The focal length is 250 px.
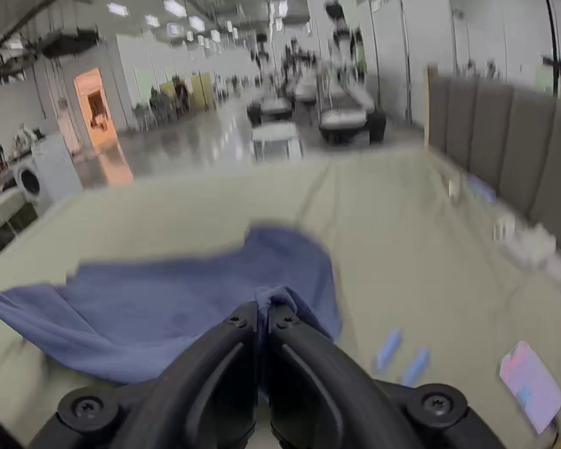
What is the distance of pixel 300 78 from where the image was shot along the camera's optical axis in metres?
4.443

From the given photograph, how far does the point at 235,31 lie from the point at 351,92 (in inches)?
239.05

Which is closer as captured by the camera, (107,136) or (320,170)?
(320,170)

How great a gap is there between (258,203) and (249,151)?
232.6 centimetres

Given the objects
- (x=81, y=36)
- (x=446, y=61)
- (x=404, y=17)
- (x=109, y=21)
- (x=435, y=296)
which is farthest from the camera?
(x=109, y=21)

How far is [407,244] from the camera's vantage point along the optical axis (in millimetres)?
503

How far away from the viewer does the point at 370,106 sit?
2.295 m

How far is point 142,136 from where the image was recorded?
5360 millimetres

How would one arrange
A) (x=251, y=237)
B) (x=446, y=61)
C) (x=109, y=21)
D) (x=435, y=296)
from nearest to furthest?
(x=435, y=296)
(x=251, y=237)
(x=446, y=61)
(x=109, y=21)

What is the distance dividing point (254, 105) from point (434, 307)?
155.46 inches

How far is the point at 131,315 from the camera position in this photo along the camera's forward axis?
1.299 feet

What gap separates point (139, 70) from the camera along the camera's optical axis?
560.3 cm

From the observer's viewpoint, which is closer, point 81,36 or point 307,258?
point 307,258

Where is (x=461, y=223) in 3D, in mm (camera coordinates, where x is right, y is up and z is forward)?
(464, -9, 524)

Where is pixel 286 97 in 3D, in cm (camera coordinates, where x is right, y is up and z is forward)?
(14.9, 250.5, 443.9)

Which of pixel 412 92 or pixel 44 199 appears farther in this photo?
pixel 412 92

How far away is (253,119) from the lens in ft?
12.090

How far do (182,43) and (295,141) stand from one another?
7.101 meters

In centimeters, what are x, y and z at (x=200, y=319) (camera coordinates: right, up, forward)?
(-13.6, -16.8, 39.4)

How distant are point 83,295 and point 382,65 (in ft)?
14.456

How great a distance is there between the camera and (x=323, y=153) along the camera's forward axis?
94.69 inches

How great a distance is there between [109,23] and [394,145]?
843.7 centimetres

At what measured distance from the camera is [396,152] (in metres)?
0.984
